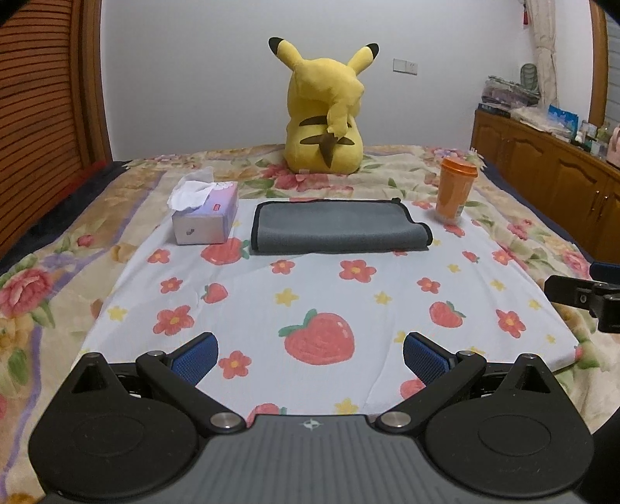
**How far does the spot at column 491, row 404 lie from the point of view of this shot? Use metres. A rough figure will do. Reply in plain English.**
Along the camera's viewing axis, the spot at column 491, row 404 is 0.06 m out.

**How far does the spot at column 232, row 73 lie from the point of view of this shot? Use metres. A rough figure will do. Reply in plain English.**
Along the camera's viewing axis, the spot at column 232, row 73 is 1.38 m out.

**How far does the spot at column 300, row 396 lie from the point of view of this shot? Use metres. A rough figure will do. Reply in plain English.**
Along the camera's viewing axis, the spot at column 300, row 396 is 0.25 m out.

